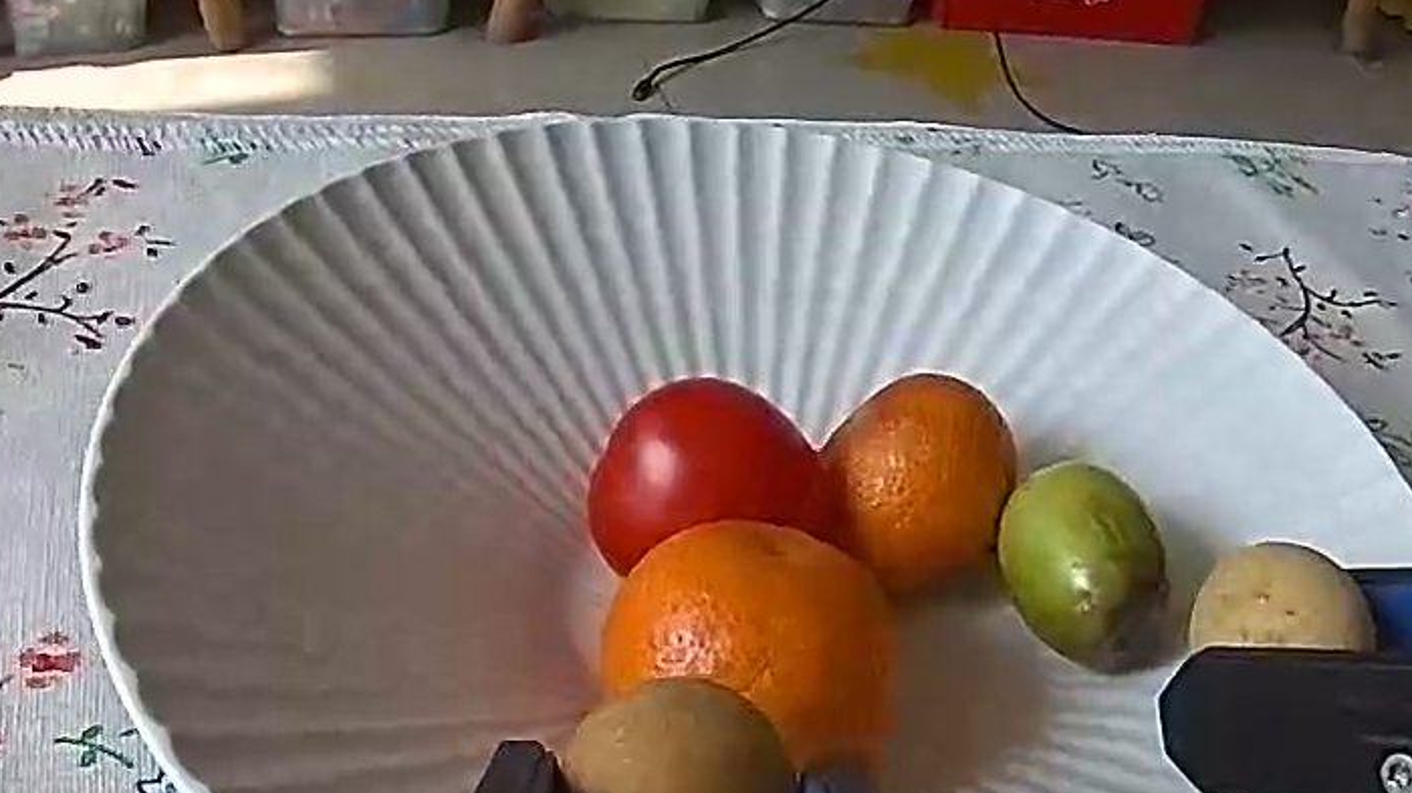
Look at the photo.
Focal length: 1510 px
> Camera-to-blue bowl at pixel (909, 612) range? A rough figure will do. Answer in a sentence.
I can't answer that: there isn't a blue bowl in the photo.
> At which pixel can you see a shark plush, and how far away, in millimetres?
I can't answer that: there isn't a shark plush in the photo.
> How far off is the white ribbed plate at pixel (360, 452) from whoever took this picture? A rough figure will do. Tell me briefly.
Around 229 mm.
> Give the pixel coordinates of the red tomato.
(702, 469)
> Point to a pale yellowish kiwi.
(1281, 600)
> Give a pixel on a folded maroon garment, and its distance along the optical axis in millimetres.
I don't see the folded maroon garment anywhere in the frame.
